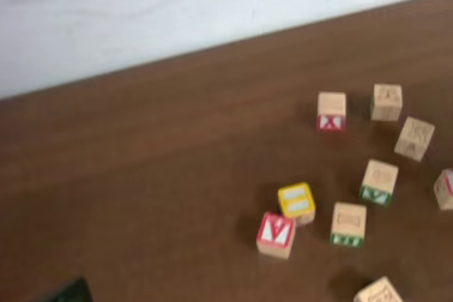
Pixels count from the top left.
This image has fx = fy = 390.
[request] The yellow-faced cube seen at (x=294, y=194) — how wide is it in reality?
[A] 0.016 meters
[B] 0.008 meters
[C] 0.032 meters
[D] 0.004 meters
[reply] [C]
